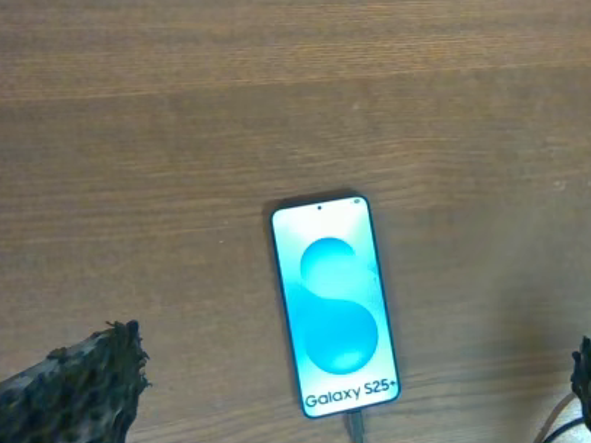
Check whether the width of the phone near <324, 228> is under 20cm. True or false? true
